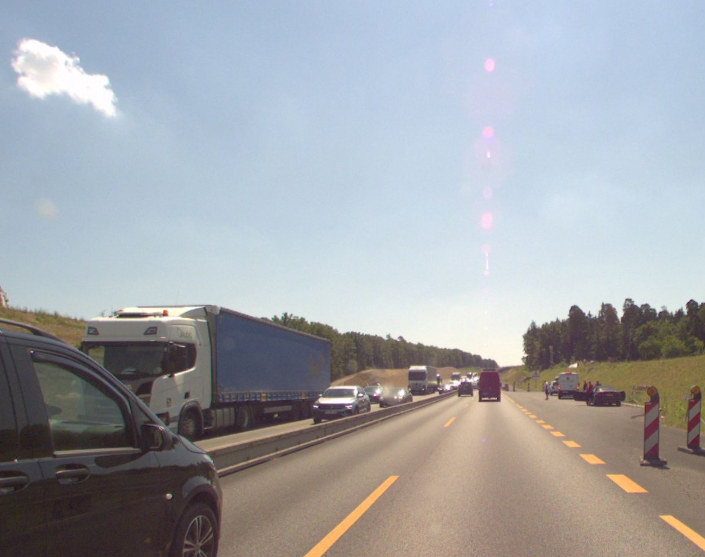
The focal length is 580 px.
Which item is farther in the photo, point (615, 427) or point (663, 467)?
point (615, 427)

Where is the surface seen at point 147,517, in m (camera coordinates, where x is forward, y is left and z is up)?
(4.08, 1.35, -1.59)

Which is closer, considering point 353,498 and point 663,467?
point 353,498

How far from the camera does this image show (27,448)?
3254mm

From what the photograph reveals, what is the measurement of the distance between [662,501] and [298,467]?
22.5ft

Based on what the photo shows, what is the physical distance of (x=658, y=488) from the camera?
721cm

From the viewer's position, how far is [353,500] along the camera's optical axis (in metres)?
7.67

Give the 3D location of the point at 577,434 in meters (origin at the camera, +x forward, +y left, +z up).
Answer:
(15.88, -6.67, -4.49)

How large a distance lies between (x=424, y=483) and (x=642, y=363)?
169 feet

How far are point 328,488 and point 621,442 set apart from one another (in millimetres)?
8819

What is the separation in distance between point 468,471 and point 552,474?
1.54 m

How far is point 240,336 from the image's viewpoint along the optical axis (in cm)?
2114

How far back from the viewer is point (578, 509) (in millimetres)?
6182

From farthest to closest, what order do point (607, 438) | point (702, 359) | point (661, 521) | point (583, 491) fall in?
point (702, 359) > point (607, 438) > point (583, 491) > point (661, 521)

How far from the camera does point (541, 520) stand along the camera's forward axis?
19.0ft

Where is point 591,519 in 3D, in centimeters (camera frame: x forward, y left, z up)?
(574, -262, -260)

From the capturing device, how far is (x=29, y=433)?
330 cm

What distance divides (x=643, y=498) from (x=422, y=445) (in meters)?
8.06

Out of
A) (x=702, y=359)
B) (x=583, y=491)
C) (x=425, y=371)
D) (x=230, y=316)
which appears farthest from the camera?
(x=425, y=371)

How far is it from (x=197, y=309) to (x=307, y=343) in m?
9.15

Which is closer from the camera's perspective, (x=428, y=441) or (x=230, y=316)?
(x=428, y=441)

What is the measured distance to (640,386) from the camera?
42.8 metres

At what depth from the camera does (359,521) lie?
649 cm
